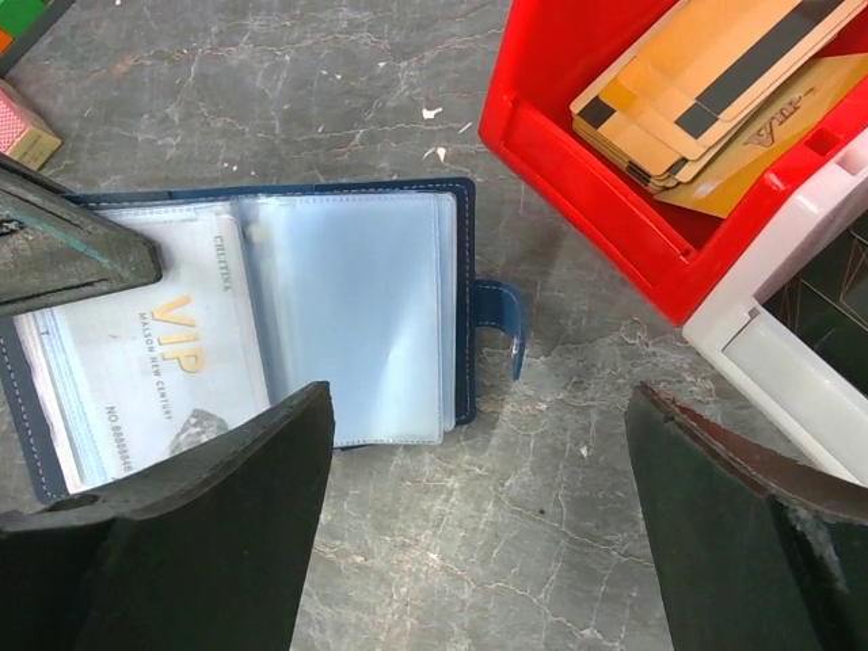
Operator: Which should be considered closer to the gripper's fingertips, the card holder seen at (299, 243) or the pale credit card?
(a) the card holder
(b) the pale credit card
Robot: a
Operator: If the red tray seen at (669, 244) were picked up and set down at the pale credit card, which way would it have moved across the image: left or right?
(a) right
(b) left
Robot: b
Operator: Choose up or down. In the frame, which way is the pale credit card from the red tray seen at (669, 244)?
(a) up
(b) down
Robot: b
